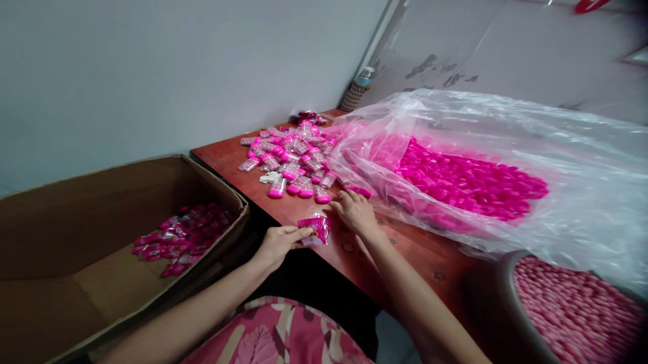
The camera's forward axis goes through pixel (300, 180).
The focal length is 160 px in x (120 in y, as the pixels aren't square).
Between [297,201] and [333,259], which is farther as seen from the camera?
[297,201]

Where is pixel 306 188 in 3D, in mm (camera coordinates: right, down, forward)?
(16, 28, 441)

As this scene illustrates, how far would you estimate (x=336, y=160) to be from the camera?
444 mm

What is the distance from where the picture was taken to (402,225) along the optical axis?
1.369 feet

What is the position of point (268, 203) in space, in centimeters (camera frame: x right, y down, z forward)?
(-8.1, 7.6, 39.4)

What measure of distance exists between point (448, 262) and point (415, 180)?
0.860ft

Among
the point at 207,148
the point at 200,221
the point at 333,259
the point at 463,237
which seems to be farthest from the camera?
the point at 200,221

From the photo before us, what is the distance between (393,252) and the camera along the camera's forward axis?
274mm

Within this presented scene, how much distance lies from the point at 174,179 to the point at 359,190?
0.598 metres

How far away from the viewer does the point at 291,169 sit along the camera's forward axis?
1.487 feet

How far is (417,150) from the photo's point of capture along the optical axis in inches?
19.95

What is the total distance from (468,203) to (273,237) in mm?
491

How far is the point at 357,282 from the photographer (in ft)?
1.011

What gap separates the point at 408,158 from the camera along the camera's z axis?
0.453 m

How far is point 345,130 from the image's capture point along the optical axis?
473 millimetres

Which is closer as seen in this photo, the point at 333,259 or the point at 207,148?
the point at 333,259

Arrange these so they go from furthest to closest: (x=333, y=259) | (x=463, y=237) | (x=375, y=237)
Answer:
(x=463, y=237)
(x=333, y=259)
(x=375, y=237)

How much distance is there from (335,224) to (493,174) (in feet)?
1.680

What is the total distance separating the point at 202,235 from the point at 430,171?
0.882 metres

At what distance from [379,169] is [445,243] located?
0.308 meters

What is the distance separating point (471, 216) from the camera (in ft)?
1.061

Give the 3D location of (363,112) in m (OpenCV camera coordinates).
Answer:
(0.175, -0.255, 0.439)

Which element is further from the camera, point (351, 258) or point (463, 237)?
point (463, 237)
